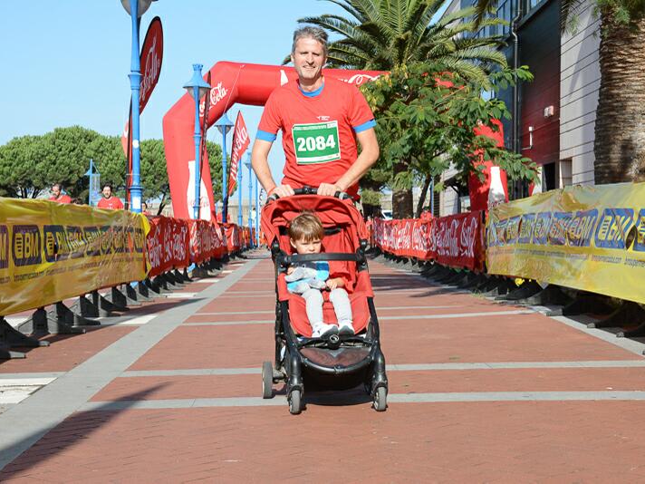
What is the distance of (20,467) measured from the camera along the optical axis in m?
4.66

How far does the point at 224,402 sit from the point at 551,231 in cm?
733

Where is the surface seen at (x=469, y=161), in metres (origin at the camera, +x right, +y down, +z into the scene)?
(3.48, -1.90, 21.73)

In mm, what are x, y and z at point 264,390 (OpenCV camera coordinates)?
(-403, 1021, 6327)

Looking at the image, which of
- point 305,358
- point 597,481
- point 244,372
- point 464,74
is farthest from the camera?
point 464,74

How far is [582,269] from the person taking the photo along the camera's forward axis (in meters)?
11.1

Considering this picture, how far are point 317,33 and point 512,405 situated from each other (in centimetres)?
289

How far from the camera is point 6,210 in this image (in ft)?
30.0

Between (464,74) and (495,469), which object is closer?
(495,469)

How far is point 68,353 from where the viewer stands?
918cm

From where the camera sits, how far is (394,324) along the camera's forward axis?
11238 millimetres

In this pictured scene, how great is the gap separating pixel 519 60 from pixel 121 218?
28.3 meters

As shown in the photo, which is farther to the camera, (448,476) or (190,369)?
(190,369)

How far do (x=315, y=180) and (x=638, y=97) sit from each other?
9.49 metres

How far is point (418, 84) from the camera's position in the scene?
22900 millimetres

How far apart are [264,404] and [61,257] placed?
547 cm

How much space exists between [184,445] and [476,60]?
3604cm

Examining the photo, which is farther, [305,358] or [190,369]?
[190,369]

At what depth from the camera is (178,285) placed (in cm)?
2042

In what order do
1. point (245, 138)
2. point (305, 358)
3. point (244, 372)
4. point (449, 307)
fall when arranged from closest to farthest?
point (305, 358), point (244, 372), point (449, 307), point (245, 138)

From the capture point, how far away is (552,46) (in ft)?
113

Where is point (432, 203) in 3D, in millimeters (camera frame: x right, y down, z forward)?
(7770, -2718, 64844)

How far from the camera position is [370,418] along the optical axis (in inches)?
225
